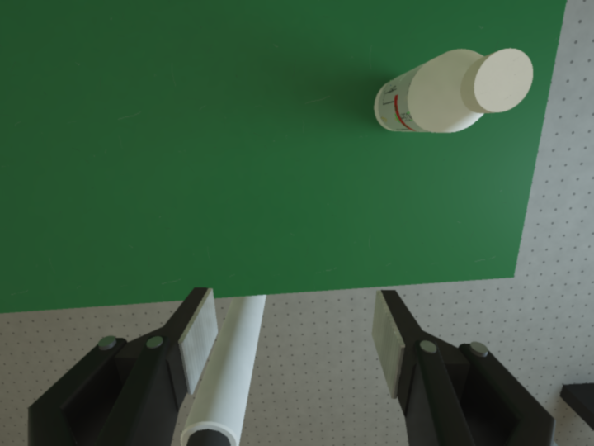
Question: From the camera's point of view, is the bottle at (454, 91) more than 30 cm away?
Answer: no

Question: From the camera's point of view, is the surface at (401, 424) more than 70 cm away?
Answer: yes

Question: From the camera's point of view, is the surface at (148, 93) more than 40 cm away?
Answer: no

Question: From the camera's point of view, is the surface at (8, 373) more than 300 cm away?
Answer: no

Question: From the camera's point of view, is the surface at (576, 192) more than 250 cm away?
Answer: no

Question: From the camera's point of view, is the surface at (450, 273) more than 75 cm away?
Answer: no

